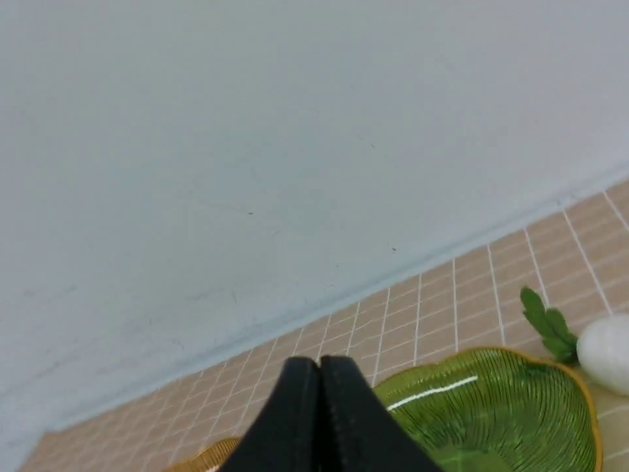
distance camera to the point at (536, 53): 26.8 in
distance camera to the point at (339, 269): 33.7 in
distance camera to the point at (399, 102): 28.8 in
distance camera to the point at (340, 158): 30.6 in
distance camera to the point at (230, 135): 30.8 in
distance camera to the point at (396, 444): 3.2 in
